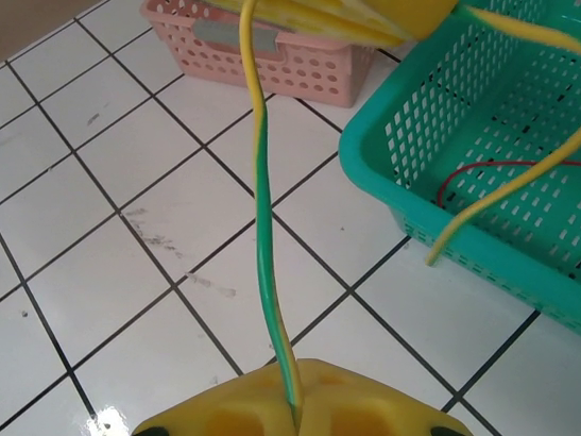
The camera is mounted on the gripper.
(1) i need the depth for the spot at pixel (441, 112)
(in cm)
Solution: 32.3 cm
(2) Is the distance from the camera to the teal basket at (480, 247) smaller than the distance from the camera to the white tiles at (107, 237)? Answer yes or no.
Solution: yes
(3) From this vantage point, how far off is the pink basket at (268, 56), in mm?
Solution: 367 mm
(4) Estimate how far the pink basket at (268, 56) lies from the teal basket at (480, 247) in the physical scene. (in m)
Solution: 0.250 m
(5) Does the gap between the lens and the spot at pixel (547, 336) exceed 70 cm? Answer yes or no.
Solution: no
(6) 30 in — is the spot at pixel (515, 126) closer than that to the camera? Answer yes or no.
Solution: yes
